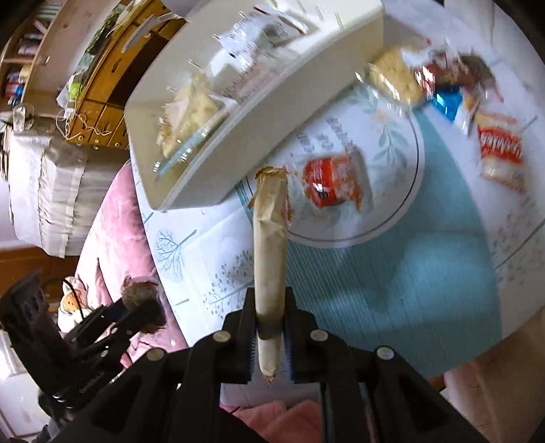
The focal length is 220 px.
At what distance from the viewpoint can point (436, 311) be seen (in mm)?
150

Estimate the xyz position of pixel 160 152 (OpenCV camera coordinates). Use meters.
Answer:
(-0.151, -0.096, 0.258)

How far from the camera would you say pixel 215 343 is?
0.226 feet

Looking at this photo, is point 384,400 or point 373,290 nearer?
point 384,400

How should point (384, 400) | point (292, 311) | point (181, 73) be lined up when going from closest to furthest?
point (384, 400) → point (292, 311) → point (181, 73)

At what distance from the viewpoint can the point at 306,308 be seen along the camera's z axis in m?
0.213

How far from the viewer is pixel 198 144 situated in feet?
0.721

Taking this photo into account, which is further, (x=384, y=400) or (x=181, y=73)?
(x=181, y=73)

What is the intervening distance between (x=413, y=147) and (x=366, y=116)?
0.179 feet

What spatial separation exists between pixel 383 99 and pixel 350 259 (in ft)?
0.538

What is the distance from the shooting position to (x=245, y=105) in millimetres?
145

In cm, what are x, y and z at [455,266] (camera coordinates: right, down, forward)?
(16.8, 3.7, 14.4)

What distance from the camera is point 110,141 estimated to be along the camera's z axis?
108.1 centimetres

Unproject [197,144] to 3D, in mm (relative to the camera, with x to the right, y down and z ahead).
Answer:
(-81, -85, 219)

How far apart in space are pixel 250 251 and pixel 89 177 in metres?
1.546

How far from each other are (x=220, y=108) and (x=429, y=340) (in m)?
0.320

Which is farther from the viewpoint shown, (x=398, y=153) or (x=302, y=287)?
(x=302, y=287)

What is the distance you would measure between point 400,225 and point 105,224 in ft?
3.347

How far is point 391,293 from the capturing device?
17.3 centimetres

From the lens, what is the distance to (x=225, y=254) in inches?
10.32

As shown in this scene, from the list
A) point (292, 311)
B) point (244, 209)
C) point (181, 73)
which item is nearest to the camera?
point (292, 311)

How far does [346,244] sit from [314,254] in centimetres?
3.4

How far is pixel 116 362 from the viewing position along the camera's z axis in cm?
9.9
